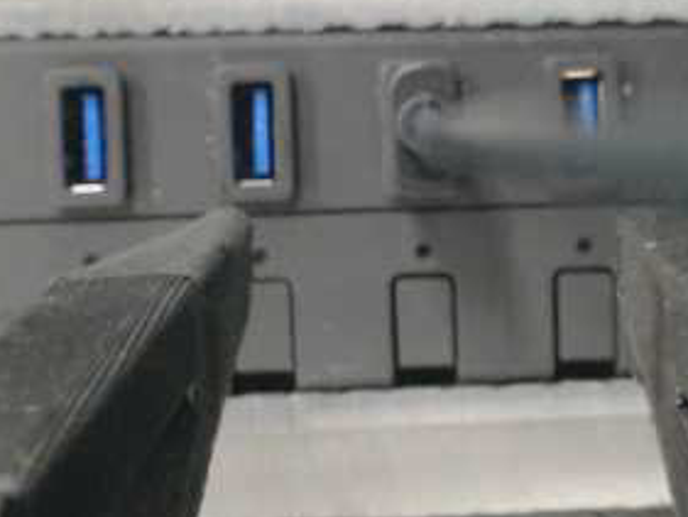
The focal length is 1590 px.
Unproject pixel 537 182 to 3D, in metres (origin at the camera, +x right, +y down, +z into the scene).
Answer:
(0.025, -0.010, 0.207)

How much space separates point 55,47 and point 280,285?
0.137 feet

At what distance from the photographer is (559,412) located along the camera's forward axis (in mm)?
210

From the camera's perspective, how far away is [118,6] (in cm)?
20.6

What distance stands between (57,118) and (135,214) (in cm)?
1.6

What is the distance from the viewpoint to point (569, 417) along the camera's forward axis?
8.27 inches

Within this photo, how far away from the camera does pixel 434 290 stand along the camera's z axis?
20.8 centimetres

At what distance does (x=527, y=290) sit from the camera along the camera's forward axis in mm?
209

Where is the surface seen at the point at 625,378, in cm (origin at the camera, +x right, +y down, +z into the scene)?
(3.7, 1.6, 21.0)

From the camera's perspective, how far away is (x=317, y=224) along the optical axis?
8.15 inches

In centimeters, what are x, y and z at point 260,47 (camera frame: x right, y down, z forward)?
(-1.1, -2.7, 20.6)

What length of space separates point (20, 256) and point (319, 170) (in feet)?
0.131

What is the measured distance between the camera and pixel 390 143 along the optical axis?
205mm

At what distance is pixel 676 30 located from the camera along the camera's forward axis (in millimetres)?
207

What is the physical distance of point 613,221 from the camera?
208 mm

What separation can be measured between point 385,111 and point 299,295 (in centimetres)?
2.6

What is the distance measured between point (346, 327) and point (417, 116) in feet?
0.096

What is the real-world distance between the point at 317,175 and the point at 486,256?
0.024 m
